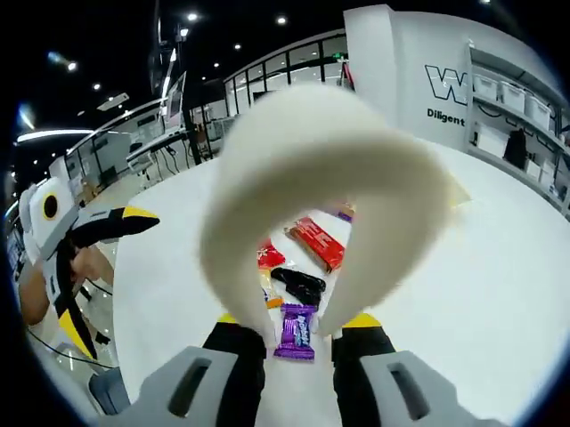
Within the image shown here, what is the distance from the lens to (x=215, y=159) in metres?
0.564

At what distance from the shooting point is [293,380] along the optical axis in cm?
9.4

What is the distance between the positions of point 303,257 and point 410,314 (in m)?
0.118

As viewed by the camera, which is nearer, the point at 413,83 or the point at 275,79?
the point at 413,83

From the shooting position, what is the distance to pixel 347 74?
1.844 metres

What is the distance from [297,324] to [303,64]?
4.359 metres

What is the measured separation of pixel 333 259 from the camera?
0.541 feet

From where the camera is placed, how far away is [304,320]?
128 mm

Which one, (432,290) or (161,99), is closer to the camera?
(432,290)

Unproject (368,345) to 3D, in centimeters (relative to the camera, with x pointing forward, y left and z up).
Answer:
(6.2, -3.1, -5.2)

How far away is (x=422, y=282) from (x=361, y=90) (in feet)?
8.693

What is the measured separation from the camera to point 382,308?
0.132 metres

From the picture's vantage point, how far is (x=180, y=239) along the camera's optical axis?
229 mm

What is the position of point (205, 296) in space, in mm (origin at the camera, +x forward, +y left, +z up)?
(155, 86, -72)

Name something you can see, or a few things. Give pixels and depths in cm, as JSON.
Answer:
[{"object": "small purple-wrapped candy", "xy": [296, 331], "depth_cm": 12.1}, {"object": "red bar", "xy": [313, 242], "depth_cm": 18.4}, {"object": "black packet", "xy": [298, 285], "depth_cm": 15.1}]

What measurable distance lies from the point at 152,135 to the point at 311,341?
5594 millimetres

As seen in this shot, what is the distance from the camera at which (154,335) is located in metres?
0.114

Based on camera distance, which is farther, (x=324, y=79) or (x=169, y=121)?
(x=324, y=79)
